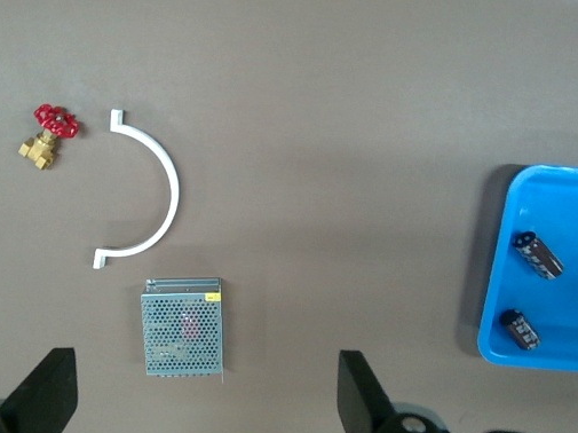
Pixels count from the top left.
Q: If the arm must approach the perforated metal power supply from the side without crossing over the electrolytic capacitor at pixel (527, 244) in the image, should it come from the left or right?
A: left
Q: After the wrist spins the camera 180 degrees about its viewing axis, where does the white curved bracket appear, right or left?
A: right
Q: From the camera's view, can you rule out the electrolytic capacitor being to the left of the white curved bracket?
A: yes
